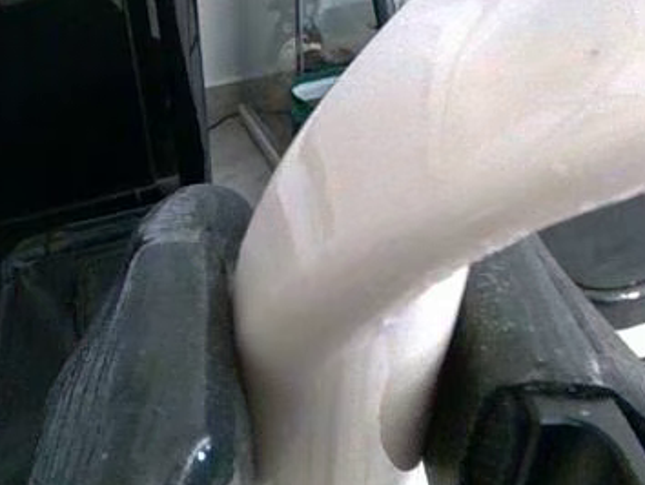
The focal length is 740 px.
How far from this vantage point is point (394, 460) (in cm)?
7.6

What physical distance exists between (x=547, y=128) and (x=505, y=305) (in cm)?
1.6

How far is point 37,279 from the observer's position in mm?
878

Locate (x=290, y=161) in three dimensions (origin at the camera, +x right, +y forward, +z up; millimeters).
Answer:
(-3, 66, 7)

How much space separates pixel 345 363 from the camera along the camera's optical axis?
0.065 meters

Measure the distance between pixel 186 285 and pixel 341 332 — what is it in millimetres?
15

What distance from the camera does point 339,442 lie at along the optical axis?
0.073m

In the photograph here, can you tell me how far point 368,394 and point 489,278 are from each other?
0.051 ft

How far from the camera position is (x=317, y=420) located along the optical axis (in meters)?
0.070

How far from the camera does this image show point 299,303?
0.205 feet

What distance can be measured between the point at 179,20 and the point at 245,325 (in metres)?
0.841

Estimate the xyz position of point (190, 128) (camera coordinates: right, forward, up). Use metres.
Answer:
(-0.175, 0.953, 0.151)

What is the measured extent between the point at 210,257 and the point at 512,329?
0.094 feet

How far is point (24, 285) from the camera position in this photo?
2.851ft

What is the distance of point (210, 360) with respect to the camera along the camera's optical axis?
6.0 cm

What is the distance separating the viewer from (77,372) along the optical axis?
0.202ft

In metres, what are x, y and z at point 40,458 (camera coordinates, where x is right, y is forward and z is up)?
(-0.023, 0.059, -0.018)

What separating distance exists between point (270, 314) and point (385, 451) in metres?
0.020
